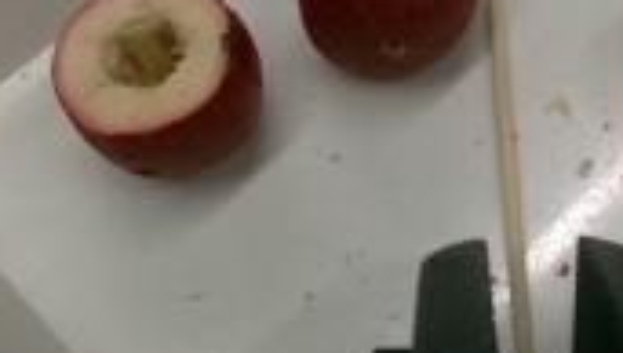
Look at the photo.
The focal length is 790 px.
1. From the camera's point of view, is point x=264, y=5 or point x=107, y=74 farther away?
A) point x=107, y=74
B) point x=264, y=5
B)
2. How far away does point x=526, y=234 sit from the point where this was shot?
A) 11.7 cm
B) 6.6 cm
A)
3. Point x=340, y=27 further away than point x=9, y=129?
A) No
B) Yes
A)
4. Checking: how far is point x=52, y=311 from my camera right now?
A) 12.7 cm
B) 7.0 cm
A)
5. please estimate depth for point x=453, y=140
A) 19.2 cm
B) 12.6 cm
B)
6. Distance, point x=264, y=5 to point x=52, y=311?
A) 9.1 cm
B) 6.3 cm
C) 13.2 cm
B)
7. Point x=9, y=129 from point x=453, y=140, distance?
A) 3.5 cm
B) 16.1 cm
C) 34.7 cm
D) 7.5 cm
D)
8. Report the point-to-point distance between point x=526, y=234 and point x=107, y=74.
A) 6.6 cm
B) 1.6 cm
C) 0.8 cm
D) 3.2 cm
A)
